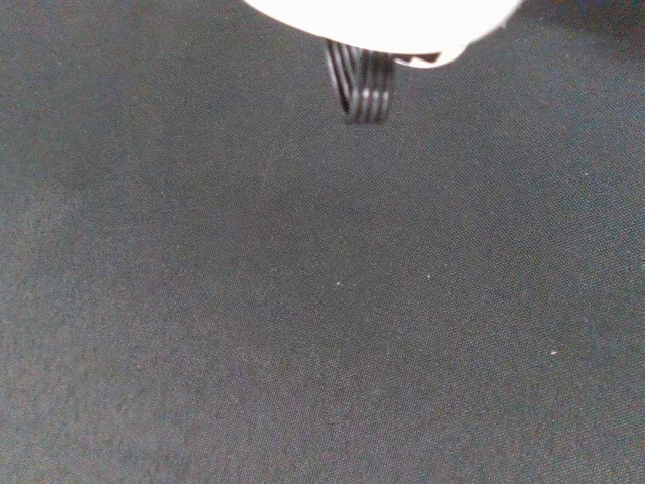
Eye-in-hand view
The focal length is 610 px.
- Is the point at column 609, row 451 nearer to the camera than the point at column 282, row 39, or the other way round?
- Going with the point at column 609, row 451.
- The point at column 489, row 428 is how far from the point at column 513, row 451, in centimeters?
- Straight line: 1.0 cm.
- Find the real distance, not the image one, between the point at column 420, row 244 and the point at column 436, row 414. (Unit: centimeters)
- Around 5.4 cm.
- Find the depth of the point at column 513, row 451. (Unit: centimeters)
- It's about 19.0 cm away.
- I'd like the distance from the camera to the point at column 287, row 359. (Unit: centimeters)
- About 20.6 cm from the camera.
